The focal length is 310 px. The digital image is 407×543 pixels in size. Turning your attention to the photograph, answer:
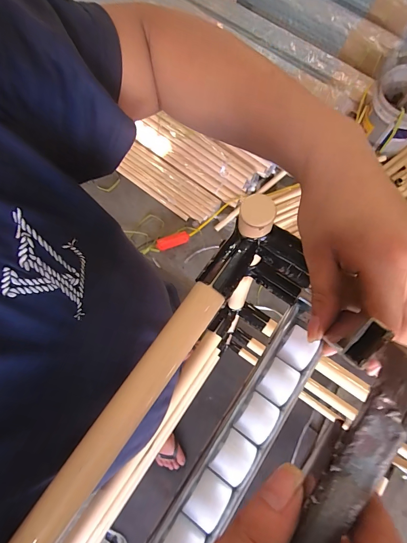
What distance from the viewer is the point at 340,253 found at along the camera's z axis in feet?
0.671

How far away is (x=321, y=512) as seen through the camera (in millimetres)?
131

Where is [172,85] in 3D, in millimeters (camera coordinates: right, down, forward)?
(-30, -183, 307)

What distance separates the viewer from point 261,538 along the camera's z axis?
128 millimetres

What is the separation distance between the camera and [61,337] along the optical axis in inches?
9.55

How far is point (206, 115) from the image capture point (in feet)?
0.986

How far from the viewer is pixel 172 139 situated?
1.728 m

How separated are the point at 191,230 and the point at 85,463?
141.9cm

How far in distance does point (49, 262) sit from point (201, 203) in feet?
4.782

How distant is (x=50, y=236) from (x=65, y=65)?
134mm

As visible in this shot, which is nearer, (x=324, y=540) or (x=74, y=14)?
(x=324, y=540)

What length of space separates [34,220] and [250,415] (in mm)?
225

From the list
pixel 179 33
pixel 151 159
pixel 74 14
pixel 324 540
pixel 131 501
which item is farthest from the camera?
pixel 151 159

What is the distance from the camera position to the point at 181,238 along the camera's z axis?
1561 mm

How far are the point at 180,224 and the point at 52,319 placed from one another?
1421 millimetres

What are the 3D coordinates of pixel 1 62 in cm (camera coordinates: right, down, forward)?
(-13.6, -14.1, 21.0)

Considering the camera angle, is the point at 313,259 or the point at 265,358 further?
the point at 265,358

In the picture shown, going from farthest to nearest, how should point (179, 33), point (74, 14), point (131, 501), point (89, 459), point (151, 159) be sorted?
point (151, 159) → point (131, 501) → point (179, 33) → point (74, 14) → point (89, 459)

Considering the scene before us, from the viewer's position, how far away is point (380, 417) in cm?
12.5

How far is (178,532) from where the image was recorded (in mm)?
233

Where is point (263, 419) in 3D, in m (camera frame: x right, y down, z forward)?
(0.048, 0.119, 0.251)

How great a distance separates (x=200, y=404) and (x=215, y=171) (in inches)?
44.57

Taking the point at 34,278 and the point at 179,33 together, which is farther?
the point at 179,33
